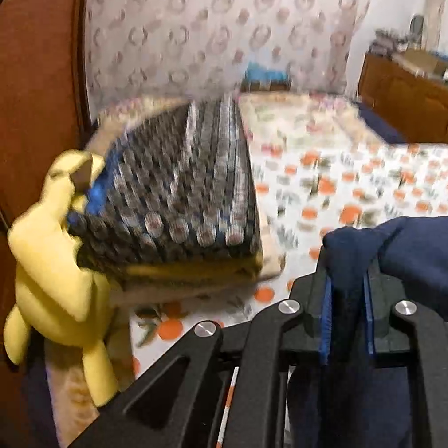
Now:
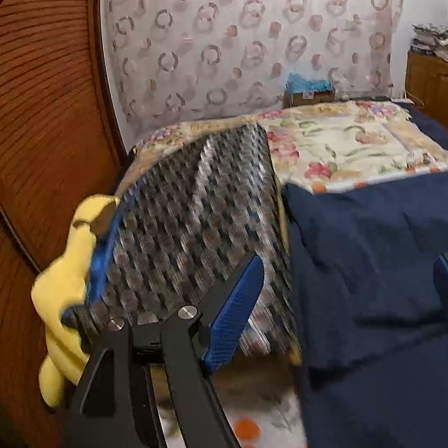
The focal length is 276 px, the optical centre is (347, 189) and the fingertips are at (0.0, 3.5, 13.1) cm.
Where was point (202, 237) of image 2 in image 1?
[191, 172]
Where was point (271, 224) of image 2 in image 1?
[245, 167]
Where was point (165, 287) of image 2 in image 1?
[160, 206]
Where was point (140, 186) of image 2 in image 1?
[133, 135]
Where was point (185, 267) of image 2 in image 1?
[176, 193]
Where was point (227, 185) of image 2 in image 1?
[211, 137]
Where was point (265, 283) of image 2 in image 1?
[241, 200]
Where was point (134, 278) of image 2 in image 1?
[133, 200]
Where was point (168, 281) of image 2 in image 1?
[163, 202]
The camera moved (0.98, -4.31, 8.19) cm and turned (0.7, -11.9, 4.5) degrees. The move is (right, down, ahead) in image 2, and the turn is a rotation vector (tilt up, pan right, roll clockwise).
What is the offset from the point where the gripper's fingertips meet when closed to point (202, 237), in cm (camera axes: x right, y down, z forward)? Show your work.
In image 1: (191, 172)
Lens distortion: too large to triangulate
Estimated depth ≈ 19.4 cm
Right of the camera ≈ -11.5 cm
Down from the camera ≈ 3.9 cm
Offset = (right, down, depth) - fingertips = (-11.5, 3.9, 19.4) - (0.0, 3.5, 13.1) = (-11.5, 0.4, 6.3) cm
Is that point where the fingertips would close? no
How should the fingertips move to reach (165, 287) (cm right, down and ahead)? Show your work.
In image 1: (160, 206)
Lens distortion: large, but it has little effect on this depth
Without the rotation = (160, 206) rotated by (-0.7, 11.9, -4.5) degrees = (236, 218)
Parallax in x = 236 - 165 = 71 px
Pixels from centre = 236 - 347 = -111 px
Depth = (focal length · move right - pixels from centre · move ahead) / parallax = (276 · 0.98 - (-111) · 8.19) / 71 = (270.48 - (-909.09)) / 71 = 1179.57 / 71 = 16.6 cm
Right of the camera ≈ -13.9 cm
Down from the camera ≈ 7.5 cm
Offset = (right, down, depth) - fingertips = (-13.9, 7.5, 16.6) - (0.0, 3.5, 13.1) = (-13.9, 4.0, 3.5) cm
Is that point where the fingertips would close? no
